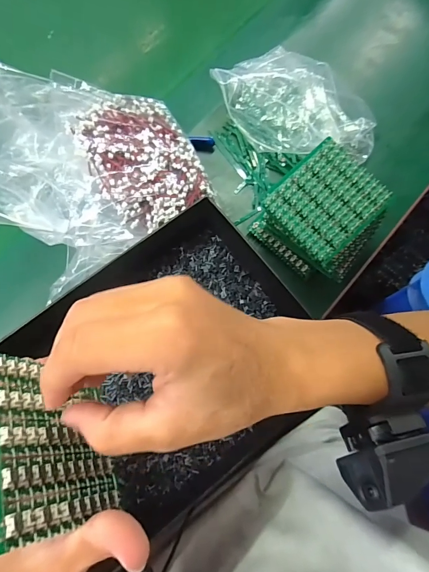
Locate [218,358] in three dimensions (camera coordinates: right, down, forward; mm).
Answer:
(2, 30, 145)

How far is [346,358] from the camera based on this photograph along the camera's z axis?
0.597 ft

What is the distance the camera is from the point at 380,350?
185 mm

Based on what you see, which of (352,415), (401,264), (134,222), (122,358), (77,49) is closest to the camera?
(122,358)

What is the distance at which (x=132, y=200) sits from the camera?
30.8cm

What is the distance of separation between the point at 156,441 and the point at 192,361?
0.146ft

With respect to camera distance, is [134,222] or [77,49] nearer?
[134,222]

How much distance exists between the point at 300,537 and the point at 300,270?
0.28 metres

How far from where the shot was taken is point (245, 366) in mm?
156

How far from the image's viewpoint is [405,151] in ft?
1.40

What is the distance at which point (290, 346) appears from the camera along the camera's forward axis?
178 mm

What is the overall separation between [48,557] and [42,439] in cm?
5.6

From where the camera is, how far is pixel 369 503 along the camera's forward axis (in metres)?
0.18

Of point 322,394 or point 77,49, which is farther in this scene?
point 77,49

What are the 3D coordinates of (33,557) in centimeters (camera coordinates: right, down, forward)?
(-9.0, 13.4, 17.4)

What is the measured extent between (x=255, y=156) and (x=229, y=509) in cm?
42.5

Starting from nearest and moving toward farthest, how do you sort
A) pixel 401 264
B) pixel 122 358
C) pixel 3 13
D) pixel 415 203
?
pixel 122 358, pixel 415 203, pixel 3 13, pixel 401 264

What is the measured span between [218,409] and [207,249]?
0.663 ft

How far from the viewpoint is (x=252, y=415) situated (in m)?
0.17

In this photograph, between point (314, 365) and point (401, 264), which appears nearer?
point (314, 365)

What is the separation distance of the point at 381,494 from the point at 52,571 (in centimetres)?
16.6

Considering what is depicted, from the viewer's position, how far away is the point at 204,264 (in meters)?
0.33

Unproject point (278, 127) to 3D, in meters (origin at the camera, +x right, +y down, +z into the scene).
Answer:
(0.072, -0.178, 0.393)
